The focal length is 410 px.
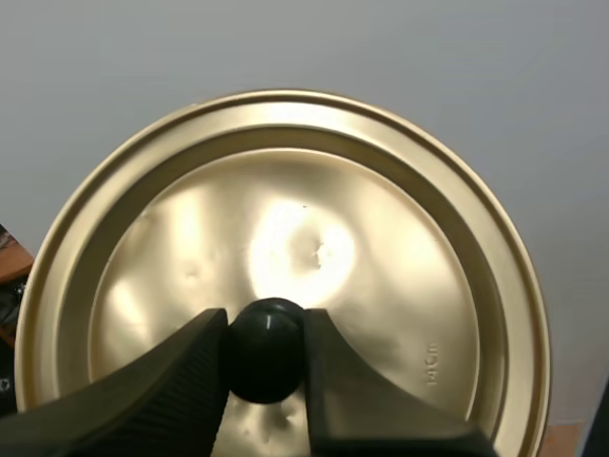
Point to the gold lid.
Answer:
(282, 286)

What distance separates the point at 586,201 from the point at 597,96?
9.1 centimetres

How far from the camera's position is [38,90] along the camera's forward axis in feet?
1.264

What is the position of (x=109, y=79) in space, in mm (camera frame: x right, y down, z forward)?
(-177, -135, 369)

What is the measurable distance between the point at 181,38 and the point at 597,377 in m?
0.597

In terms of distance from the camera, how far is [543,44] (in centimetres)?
29.6

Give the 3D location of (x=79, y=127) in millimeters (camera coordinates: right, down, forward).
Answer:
(-221, -100, 403)

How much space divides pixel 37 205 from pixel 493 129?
19.04 inches

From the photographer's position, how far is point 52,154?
0.427 meters

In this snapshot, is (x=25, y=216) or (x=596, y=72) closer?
(x=596, y=72)

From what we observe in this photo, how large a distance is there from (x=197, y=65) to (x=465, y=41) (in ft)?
0.717

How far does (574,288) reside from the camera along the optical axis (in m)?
0.412

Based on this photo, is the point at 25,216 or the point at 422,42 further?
the point at 25,216

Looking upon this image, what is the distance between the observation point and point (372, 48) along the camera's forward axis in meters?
0.319

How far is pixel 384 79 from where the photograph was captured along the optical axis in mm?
328

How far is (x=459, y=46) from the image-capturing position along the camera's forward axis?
12.09 inches

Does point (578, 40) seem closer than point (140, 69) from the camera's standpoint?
Yes

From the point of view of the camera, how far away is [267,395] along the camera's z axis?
117 mm
